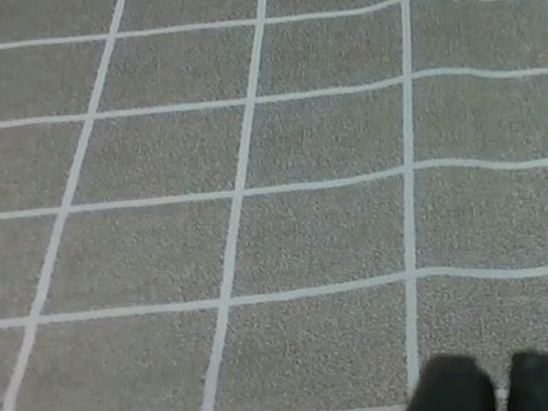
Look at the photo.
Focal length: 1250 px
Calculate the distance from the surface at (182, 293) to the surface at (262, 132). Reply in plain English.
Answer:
Around 6.0 centimeters, point to point.
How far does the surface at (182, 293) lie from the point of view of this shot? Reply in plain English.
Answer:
Maybe 32.2 centimeters.
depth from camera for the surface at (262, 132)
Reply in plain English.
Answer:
It's about 36.0 centimeters away.
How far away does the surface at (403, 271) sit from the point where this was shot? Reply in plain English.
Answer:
I'd estimate 31.3 centimeters.
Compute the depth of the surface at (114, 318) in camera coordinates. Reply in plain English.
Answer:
Roughly 32.1 centimeters from the viewpoint.
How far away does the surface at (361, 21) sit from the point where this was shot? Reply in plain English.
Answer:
Approximately 38.9 centimeters.
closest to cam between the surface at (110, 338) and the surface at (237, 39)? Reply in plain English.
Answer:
The surface at (110, 338) is nearer the lens.
